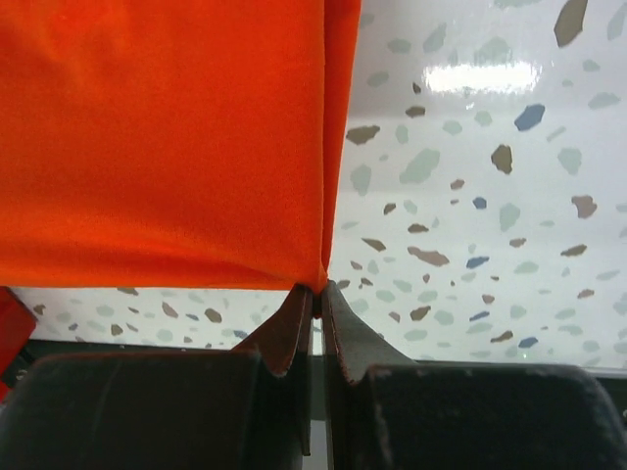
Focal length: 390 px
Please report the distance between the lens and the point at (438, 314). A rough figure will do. 31 centimeters
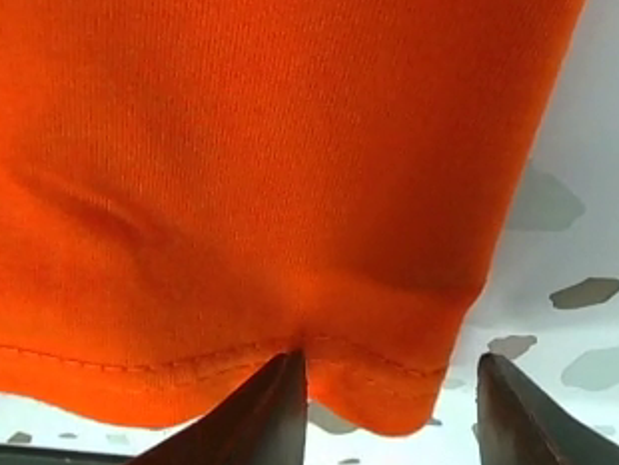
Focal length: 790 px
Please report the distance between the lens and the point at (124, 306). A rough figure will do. 14 centimeters
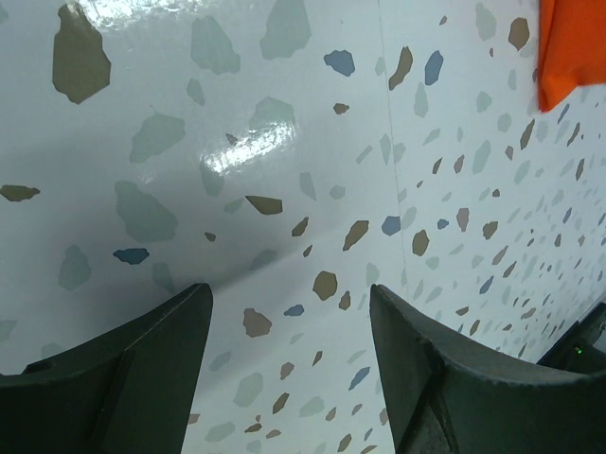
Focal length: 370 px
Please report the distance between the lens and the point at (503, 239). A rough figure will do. 29 centimeters
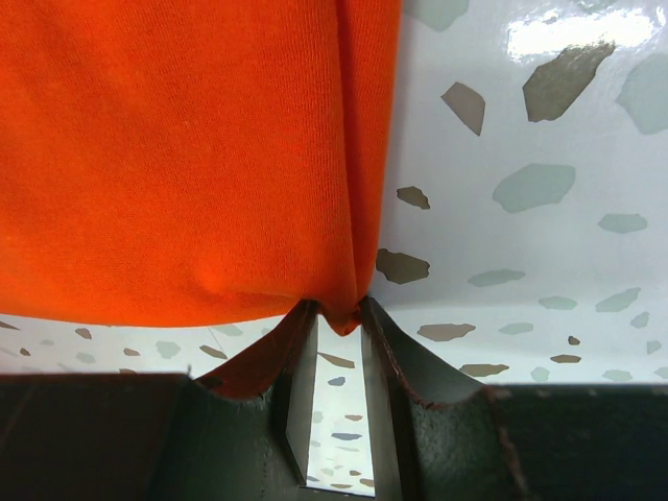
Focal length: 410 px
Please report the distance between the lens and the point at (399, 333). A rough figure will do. 11 centimeters
